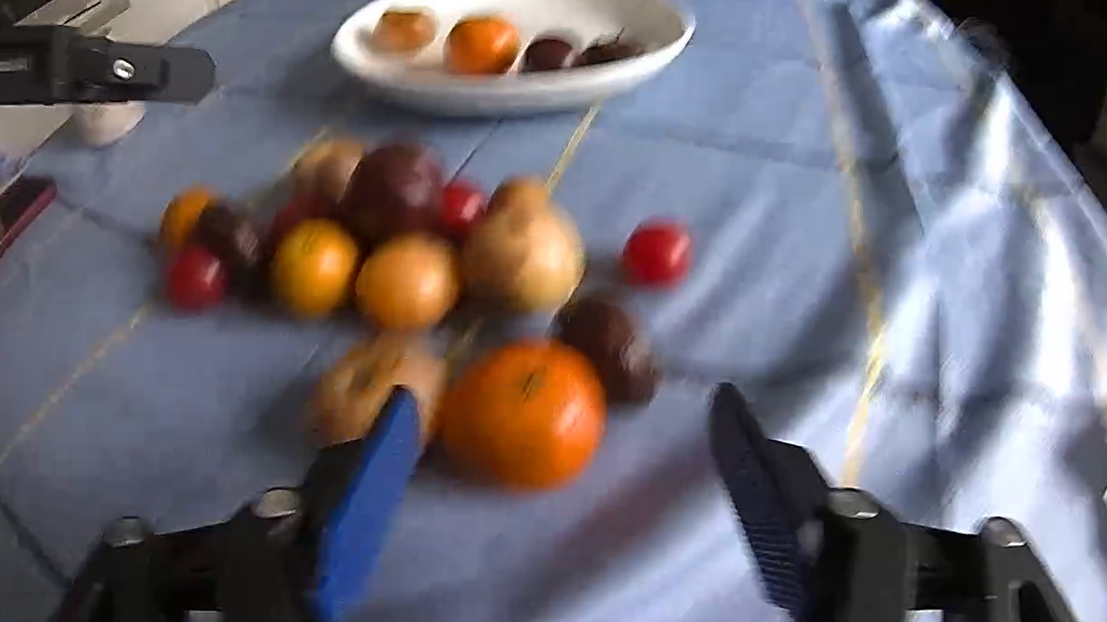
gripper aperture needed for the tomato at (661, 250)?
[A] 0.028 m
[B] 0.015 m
A
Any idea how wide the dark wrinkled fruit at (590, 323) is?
0.019 m.
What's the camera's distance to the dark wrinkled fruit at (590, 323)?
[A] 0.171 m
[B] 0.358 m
A
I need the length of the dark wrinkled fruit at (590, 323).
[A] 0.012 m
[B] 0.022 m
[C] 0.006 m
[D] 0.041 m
D
